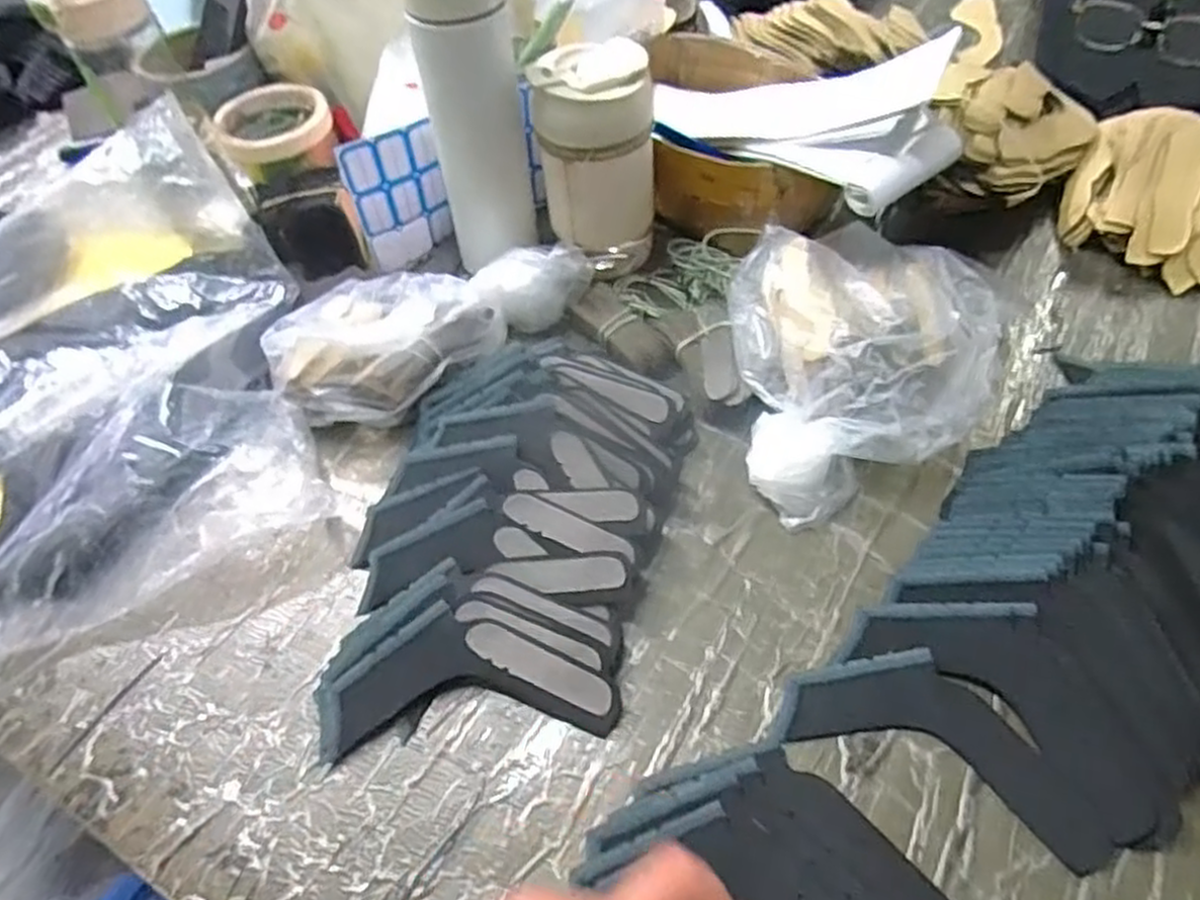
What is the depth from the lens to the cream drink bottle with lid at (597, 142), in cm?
56.4
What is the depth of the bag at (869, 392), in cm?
49.6
